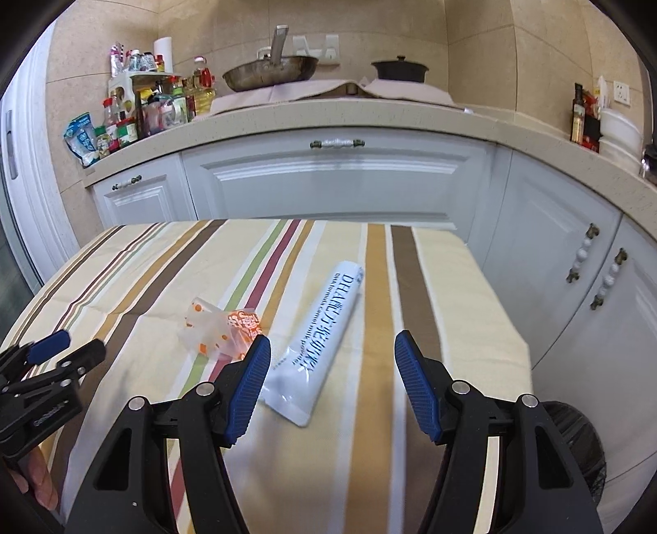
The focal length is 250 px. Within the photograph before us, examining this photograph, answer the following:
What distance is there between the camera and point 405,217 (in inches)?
24.74

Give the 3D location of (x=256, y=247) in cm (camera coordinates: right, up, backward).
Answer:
(-9.6, 3.6, -30.8)

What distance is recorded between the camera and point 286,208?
0.600 metres

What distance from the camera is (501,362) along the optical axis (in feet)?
0.521

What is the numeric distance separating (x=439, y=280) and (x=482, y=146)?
49.6 cm

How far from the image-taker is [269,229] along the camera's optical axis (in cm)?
34.8

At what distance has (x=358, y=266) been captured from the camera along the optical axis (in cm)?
21.2

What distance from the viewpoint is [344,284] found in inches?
7.77

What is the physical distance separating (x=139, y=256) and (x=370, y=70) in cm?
106.6

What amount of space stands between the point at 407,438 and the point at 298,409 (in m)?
0.069

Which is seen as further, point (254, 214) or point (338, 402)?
point (254, 214)

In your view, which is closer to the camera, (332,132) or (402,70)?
(332,132)

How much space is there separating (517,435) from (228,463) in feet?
0.493

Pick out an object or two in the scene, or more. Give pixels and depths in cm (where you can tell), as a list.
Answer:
- striped tablecloth [444, 296]: 22.5 cm
- black pot [400, 69]: 57.2 cm
- wok [270, 74]: 52.9 cm
- dark trash bin [575, 447]

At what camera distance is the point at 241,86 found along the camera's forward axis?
0.571 m

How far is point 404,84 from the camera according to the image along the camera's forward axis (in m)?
0.555

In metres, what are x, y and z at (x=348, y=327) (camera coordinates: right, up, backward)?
(0.013, -0.042, -0.201)

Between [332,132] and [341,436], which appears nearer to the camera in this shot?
[341,436]
